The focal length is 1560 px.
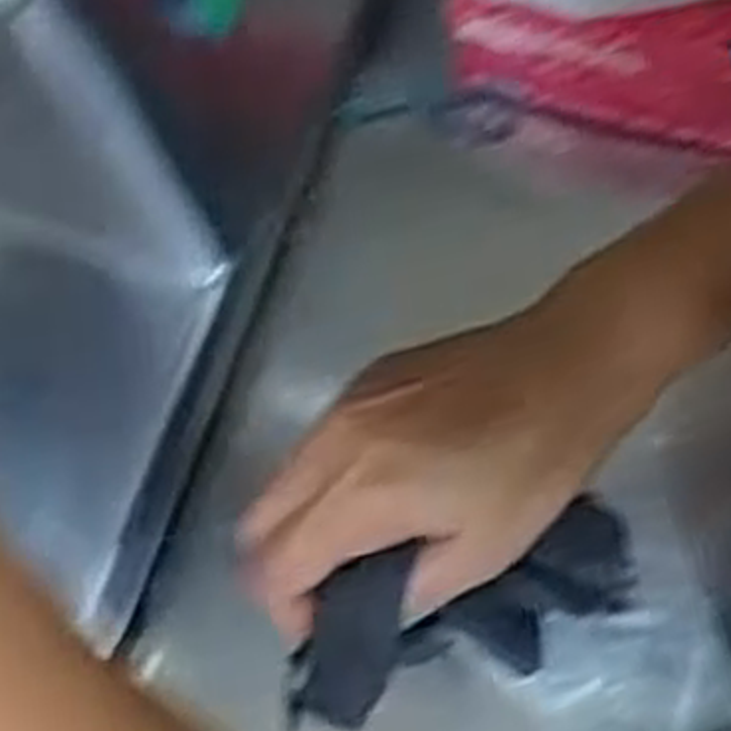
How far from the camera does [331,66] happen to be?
0.75 metres

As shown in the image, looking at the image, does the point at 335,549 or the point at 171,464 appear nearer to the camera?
the point at 335,549

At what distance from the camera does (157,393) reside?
2.312 feet

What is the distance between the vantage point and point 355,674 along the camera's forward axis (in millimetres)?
509

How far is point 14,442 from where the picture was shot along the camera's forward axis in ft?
2.24

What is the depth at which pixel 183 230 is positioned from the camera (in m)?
0.65

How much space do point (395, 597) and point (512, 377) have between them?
0.08 m

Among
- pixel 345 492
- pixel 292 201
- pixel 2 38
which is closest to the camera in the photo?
pixel 345 492

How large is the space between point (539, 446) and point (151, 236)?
23.6 cm

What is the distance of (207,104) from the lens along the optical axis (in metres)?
0.72

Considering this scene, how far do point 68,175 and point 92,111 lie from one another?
0.144 ft

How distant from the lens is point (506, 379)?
1.602ft

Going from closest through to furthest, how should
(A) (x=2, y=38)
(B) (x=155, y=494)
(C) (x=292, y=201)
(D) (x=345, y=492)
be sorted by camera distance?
(D) (x=345, y=492) → (A) (x=2, y=38) → (B) (x=155, y=494) → (C) (x=292, y=201)

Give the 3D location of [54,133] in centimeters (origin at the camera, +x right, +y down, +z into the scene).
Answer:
(-11.7, -8.8, 60.0)

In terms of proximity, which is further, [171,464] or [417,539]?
[171,464]

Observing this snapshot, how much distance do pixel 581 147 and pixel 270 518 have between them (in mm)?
305

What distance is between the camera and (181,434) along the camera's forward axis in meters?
0.67

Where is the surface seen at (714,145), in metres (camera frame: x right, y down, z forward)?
(0.160, -0.101, 0.705)

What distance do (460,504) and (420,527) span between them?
1.4 cm

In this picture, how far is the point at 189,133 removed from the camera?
2.357ft

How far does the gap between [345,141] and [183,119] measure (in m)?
0.08

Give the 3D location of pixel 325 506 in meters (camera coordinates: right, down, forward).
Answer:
(-0.012, 0.042, 0.486)
